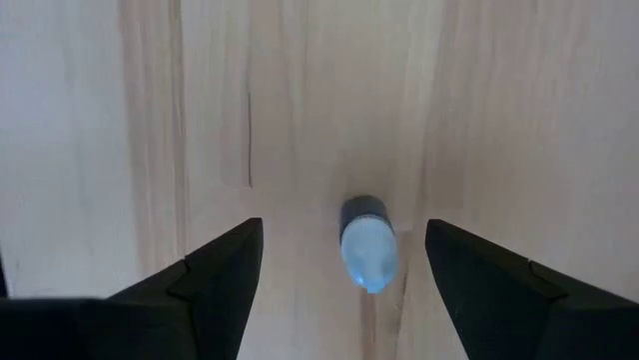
The image puts the point at <423, 197> at a depth of 12.8 cm.
The image puts the point at <593, 254> at a depth of 12.8 cm.
As for the point at <394, 344> and the point at <456, 162>, the farther away is the point at <394, 344>.
Of the point at <16, 270> and the point at <128, 40>, the more distant from the viewpoint is the point at <16, 270>.
By my estimate, the point at <349, 286> is 14.0 cm from the camera.
The point at <394, 344> lies at a distance from the point at <423, 197> of about 7.0 cm.
